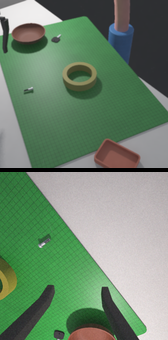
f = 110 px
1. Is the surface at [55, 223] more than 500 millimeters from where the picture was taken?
no
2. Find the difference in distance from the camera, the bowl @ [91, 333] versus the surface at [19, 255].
43 millimeters.
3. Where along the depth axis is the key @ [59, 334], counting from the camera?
Somewhere near 303 millimeters.
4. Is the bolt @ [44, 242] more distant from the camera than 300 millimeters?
no
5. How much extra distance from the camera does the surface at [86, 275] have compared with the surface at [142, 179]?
Estimated 69 millimeters.
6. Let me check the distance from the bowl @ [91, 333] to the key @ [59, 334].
Somewhere around 90 millimeters.
